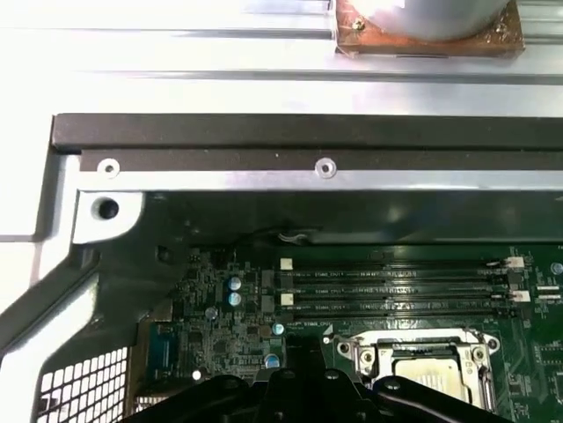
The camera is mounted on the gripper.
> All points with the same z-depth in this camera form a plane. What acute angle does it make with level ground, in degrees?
13
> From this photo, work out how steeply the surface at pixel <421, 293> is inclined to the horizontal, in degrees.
2
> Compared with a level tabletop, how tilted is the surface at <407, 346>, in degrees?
22
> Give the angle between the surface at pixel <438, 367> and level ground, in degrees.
1
